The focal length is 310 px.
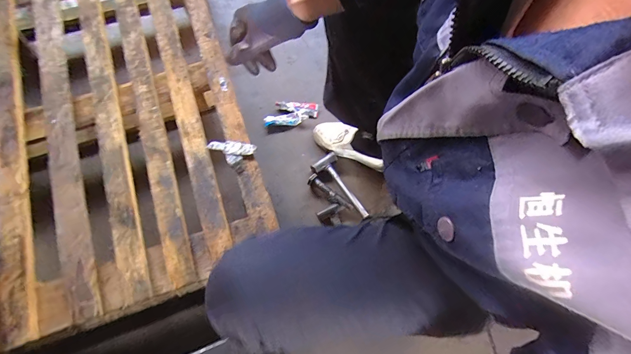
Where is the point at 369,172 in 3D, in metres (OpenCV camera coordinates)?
(0.145, -0.012, 0.828)

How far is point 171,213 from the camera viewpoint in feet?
2.136

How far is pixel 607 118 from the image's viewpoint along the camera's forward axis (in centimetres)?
10.7

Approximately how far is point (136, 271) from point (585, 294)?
27.13 inches

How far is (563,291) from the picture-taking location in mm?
133

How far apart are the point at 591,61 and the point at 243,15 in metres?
0.423

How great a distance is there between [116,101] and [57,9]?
49.9 centimetres

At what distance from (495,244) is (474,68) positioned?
0.322 feet

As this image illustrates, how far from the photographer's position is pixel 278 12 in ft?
1.392

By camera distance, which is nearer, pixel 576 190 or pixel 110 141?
pixel 576 190

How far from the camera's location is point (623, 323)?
116 millimetres

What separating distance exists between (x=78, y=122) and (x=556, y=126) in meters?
0.922

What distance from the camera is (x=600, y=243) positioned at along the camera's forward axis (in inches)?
5.08

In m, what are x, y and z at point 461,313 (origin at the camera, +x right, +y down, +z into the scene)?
(0.177, 0.167, 0.375)

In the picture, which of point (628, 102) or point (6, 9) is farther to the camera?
point (6, 9)

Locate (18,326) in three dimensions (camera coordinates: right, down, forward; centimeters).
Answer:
(-56.0, 28.3, 58.3)

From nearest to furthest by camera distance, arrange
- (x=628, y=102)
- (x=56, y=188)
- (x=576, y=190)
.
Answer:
(x=628, y=102), (x=576, y=190), (x=56, y=188)

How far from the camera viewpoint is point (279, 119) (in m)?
0.876

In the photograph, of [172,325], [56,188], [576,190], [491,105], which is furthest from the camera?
[172,325]

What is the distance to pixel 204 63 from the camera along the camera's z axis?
0.781m

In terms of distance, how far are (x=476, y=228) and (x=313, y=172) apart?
2.086ft

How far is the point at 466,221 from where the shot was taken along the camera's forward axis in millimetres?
192

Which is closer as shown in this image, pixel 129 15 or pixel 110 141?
pixel 110 141
